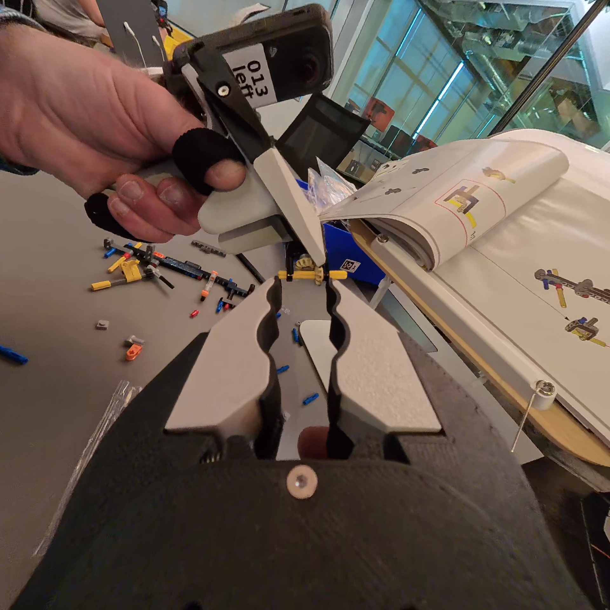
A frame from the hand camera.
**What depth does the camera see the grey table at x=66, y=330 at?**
0.235 metres

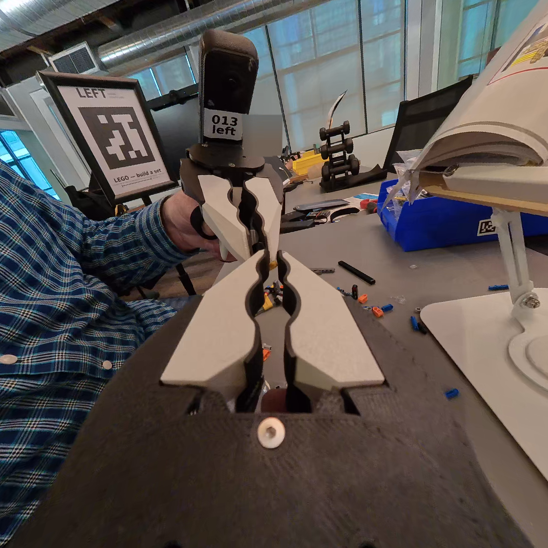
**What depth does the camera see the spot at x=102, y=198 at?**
1.290 metres

